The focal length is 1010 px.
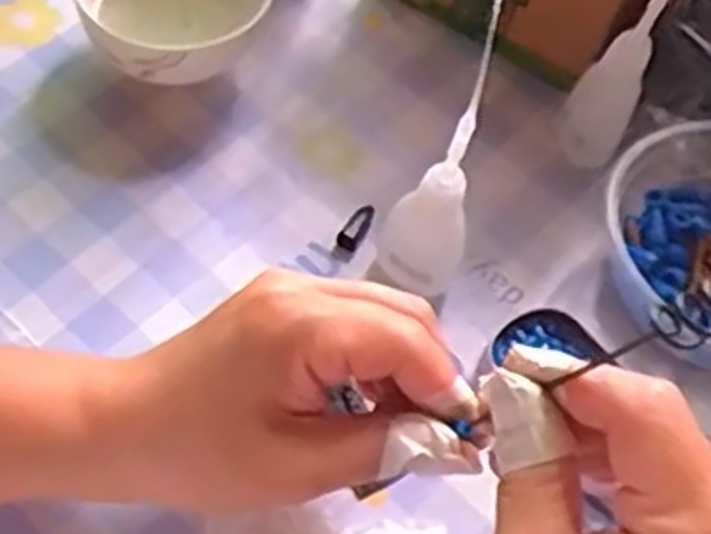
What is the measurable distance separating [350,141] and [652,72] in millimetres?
130

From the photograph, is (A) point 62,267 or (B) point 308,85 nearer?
(A) point 62,267

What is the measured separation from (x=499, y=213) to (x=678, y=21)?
0.10m

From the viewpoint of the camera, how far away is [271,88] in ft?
1.57

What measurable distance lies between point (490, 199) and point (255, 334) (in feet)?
0.67

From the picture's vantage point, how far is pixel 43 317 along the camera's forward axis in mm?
397

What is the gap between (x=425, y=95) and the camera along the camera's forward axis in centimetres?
48.5

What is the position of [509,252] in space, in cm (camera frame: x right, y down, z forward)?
(6.6, -0.6, 45.2)

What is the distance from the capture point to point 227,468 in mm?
299

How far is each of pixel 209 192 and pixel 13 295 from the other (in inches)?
3.82

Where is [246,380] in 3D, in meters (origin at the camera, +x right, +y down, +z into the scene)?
(-0.032, 0.033, 0.292)

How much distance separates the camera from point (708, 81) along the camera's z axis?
0.45m

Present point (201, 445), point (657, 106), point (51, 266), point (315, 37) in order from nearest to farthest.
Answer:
point (201, 445)
point (51, 266)
point (657, 106)
point (315, 37)

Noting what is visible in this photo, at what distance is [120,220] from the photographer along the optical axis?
16.65 inches

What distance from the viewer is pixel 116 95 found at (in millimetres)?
459

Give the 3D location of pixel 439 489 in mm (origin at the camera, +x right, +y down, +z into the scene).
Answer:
(32, 85, 386)

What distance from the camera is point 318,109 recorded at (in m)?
0.48

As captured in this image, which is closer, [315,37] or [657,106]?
[657,106]

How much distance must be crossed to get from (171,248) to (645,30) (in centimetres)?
21.4

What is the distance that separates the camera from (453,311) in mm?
428

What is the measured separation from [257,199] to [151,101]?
7.1 cm

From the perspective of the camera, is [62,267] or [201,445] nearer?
[201,445]

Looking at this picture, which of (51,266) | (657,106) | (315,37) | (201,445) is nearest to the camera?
(201,445)
